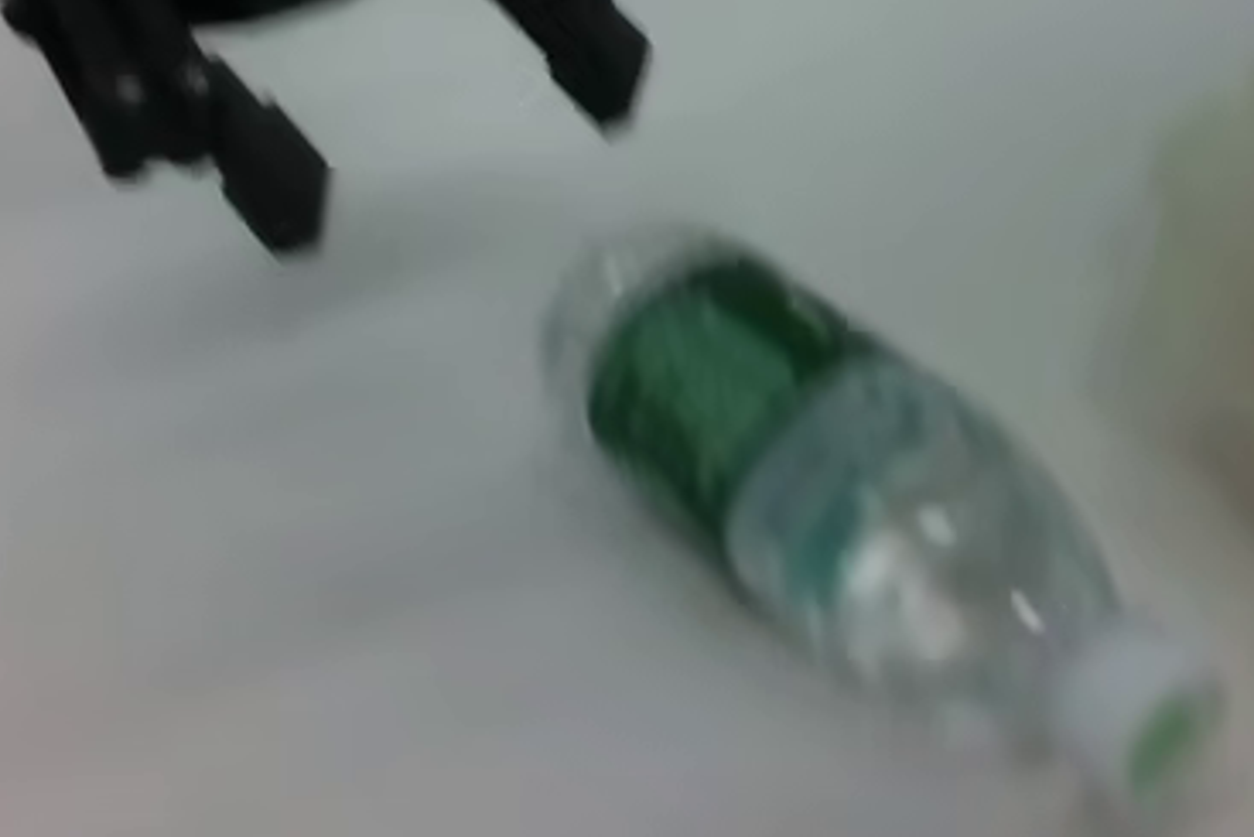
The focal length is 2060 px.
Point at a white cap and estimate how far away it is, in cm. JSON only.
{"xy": [1136, 715], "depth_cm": 37.1}
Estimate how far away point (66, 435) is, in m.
0.515
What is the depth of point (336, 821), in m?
0.410
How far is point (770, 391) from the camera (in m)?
0.429
